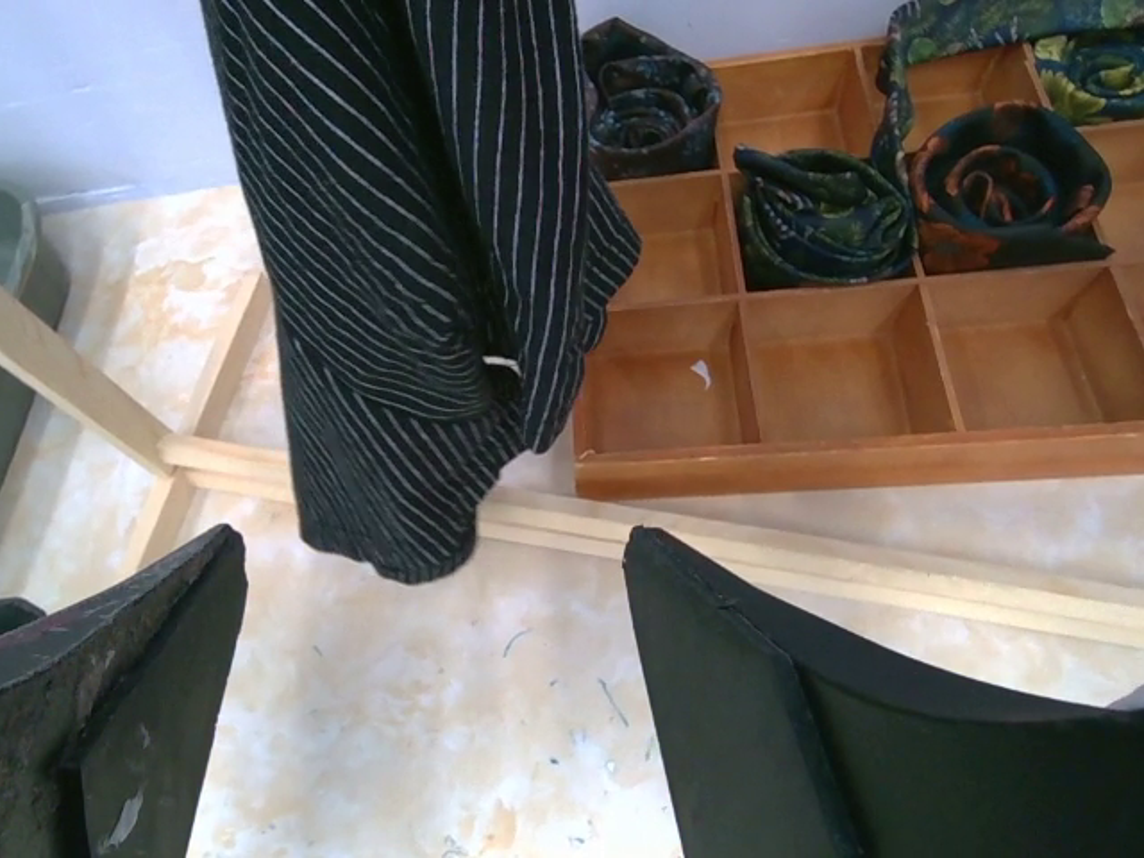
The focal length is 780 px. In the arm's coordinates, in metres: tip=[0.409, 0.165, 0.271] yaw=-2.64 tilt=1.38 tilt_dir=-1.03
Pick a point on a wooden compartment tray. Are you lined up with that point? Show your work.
Wooden compartment tray: at (1021, 374)
Spot straight below the gripper: (558, 732)
Gap right in the picture ≈ 0.248 m
Gap up in the picture ≈ 0.162 m
Picture right, in the arm's axes = (cos(yaw), sin(yaw)) = (cos(-2.64), sin(-2.64)) = (-0.877, -0.481)
Picture up, in the arm's axes = (-sin(yaw), cos(yaw)) = (0.481, -0.877)
Move = gap right × picture right + gap up × picture up = 0.248 × (-0.877, -0.481) + 0.162 × (0.481, -0.877) = (-0.140, -0.261) m
Goal = tip + move = (0.409, 0.165) + (-0.140, -0.261) = (0.269, -0.096) m
Distance to move = √((-0.140)² + (-0.261)²) = 0.296 m
Lined up (within 0.02 m)? 0.296 ≥ 0.02, so no
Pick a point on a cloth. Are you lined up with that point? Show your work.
Cloth: at (358, 124)
Spot straight below the gripper: (558, 732)
Gap right in the picture ≈ -0.012 m
Gap up in the picture ≈ 0.084 m
Picture right, in the arm's axes = (cos(yaw), sin(yaw)) = (cos(-2.64), sin(-2.64)) = (-0.877, -0.481)
Picture up, in the arm's axes = (-sin(yaw), cos(yaw)) = (0.481, -0.877)
Move = gap right × picture right + gap up × picture up = -0.012 × (-0.877, -0.481) + 0.084 × (0.481, -0.877) = (0.051, -0.068) m
Goal = tip + move = (0.409, 0.165) + (0.051, -0.068) = (0.460, 0.097) m
Distance to move = √(0.051² + (-0.068)²) = 0.085 m
Lined up (within 0.02 m)? 0.085 ≥ 0.02, so no
